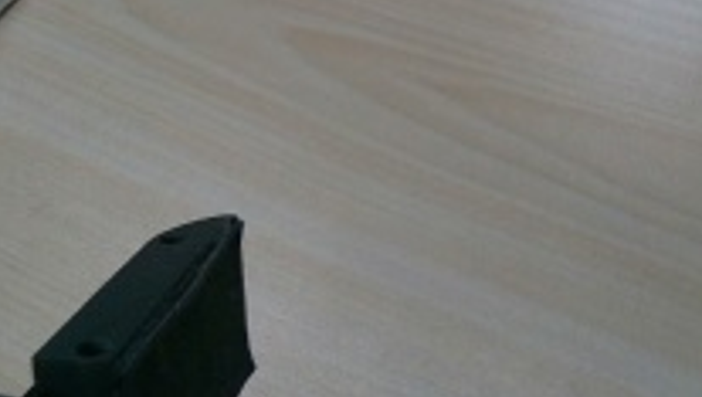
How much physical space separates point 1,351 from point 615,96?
0.16 m

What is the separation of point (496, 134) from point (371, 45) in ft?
0.16

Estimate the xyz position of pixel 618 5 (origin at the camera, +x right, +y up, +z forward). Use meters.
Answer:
(0.080, 0.058, 0.215)

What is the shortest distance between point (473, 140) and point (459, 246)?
33 mm

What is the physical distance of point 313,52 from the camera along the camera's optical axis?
0.22 meters

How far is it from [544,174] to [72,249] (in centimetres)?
11.7

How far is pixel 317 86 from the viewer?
210mm

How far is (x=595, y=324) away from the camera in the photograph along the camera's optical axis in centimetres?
15.6

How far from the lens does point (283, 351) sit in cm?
16.2

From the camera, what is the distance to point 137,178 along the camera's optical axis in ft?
0.64

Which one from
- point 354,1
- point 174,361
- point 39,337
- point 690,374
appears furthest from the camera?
point 354,1

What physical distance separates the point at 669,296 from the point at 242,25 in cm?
14.6

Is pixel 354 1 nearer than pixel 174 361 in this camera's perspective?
No

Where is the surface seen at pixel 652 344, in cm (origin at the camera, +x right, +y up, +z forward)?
(6.5, -3.1, 15.1)

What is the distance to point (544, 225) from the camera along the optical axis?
17.2cm

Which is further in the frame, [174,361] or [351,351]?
[351,351]

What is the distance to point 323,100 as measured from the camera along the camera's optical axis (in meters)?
0.21

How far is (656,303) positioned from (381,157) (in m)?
0.08

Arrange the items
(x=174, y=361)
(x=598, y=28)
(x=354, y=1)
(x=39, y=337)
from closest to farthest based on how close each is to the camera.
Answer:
1. (x=174, y=361)
2. (x=39, y=337)
3. (x=598, y=28)
4. (x=354, y=1)

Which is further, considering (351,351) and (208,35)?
(208,35)

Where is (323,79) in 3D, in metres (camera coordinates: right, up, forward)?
(-0.007, 0.033, 0.211)

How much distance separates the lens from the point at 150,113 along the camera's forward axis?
0.692 ft

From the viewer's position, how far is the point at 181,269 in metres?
0.08
